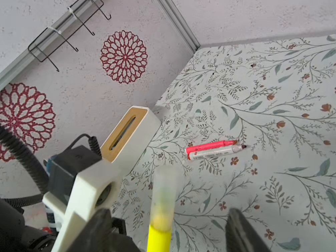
The straight-line distance between the gripper tips and the red pen at 204,148 is 15 in.
